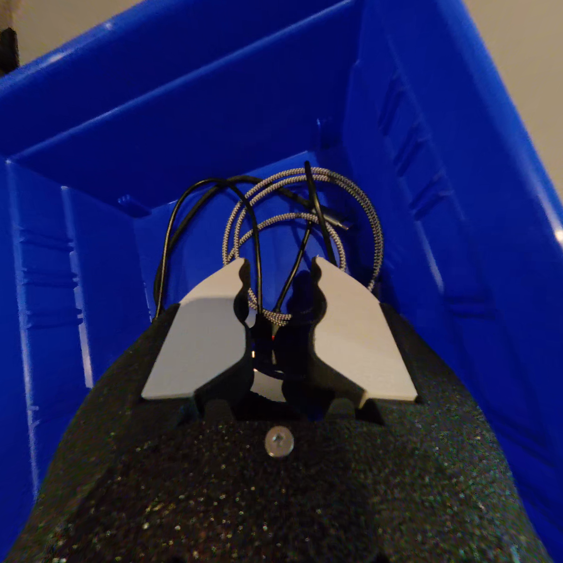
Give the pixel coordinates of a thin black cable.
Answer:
[170, 243]

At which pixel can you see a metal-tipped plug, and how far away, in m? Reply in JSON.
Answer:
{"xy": [336, 220], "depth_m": 0.154}

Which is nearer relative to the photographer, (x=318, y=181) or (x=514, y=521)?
(x=514, y=521)

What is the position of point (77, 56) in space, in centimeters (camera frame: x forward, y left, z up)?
(9.8, 8.5, 9.4)

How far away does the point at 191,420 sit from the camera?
6.4 centimetres

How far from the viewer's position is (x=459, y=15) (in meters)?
0.068

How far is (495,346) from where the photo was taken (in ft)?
0.273

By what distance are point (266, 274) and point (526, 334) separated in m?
0.136

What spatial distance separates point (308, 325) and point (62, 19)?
404 millimetres

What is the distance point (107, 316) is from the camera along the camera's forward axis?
0.156 m

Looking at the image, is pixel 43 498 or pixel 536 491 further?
pixel 536 491

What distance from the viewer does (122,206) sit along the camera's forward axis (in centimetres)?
18.6

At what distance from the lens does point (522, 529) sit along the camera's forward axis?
0.140 ft

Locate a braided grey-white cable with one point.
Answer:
(294,172)

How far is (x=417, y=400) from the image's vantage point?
63 mm

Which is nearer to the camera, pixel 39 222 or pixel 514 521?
pixel 514 521

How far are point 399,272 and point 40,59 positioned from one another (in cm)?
19.3

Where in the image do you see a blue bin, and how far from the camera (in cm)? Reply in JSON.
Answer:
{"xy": [188, 100], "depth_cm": 12.5}

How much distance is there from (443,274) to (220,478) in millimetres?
106

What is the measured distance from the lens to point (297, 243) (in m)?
0.173

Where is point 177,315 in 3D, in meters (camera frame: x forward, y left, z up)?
(0.088, 0.039, -0.013)
